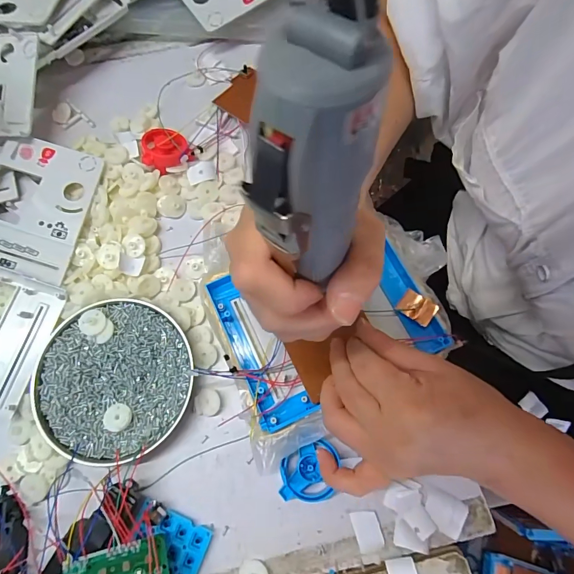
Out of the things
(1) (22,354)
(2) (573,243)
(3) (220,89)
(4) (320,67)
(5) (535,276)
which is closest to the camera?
(4) (320,67)

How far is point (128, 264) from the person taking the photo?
354mm

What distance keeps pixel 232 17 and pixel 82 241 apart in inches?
12.08

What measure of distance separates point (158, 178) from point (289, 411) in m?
0.27

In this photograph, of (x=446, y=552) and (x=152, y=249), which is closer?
(x=446, y=552)

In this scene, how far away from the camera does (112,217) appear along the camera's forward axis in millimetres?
370

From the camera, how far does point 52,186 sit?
370 mm

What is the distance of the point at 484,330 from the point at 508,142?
18.7cm

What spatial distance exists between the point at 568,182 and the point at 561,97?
0.05 m

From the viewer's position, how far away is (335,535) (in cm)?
30.2

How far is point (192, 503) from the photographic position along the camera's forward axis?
1.002ft

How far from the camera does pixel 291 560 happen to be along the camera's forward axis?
0.969 ft

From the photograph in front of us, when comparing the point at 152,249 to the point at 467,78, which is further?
the point at 152,249

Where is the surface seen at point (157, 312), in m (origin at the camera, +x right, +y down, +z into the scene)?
(-0.119, 0.023, 0.335)

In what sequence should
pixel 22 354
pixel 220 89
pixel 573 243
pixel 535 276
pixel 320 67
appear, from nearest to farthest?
pixel 320 67, pixel 573 243, pixel 535 276, pixel 22 354, pixel 220 89

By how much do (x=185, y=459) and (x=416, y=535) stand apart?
0.634ft

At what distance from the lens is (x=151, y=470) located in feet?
1.02

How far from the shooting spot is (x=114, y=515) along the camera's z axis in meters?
0.27

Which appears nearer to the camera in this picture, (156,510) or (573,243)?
(573,243)

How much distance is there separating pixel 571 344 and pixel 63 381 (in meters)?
0.40

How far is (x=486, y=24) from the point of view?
0.831ft

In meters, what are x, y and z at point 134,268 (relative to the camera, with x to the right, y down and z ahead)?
(-0.148, -0.018, 0.354)

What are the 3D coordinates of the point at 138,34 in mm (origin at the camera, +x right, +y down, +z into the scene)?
(-187, -315, 459)
